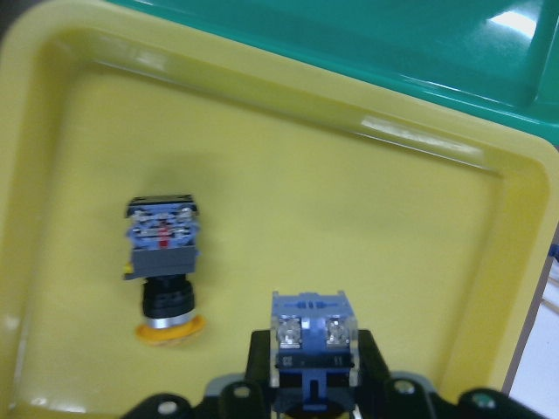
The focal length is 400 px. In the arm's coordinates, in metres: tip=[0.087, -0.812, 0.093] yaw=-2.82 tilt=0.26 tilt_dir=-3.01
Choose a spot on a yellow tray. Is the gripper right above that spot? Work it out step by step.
Yellow tray: at (333, 182)
Where the gripper would land: (312, 358)
Offset right in the image: about 0.042 m
Offset up in the image: about 0.062 m
Image right, in the arm's axes = (cos(yaw), sin(yaw)) = (cos(-2.82), sin(-2.82)) = (-0.949, -0.316)
Image up, in the arm's axes = (-sin(yaw), cos(yaw)) = (0.316, -0.949)
Move = offset right * image right + offset up * image up = 0.042 * (-0.949, -0.316) + 0.062 * (0.316, -0.949) = (-0.020, -0.072) m
Target = tip + move = (0.087, -0.812) + (-0.020, -0.072) = (0.067, -0.884) m
Distance to move = sqrt((-0.020)^2 + (-0.072)^2) = 0.075 m
Lined up (within 0.02 m)? 0.075 >= 0.02, so no
